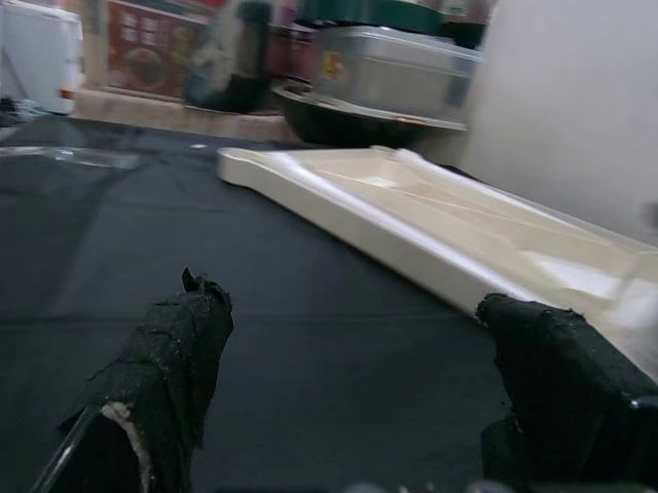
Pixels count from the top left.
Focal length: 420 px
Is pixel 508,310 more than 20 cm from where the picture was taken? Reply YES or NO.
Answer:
NO
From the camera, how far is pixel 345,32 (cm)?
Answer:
79
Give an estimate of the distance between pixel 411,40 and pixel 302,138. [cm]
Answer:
28
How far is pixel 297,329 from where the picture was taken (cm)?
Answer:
29
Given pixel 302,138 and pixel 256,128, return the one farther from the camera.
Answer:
pixel 256,128
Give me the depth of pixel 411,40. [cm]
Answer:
77
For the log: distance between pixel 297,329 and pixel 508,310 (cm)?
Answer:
21
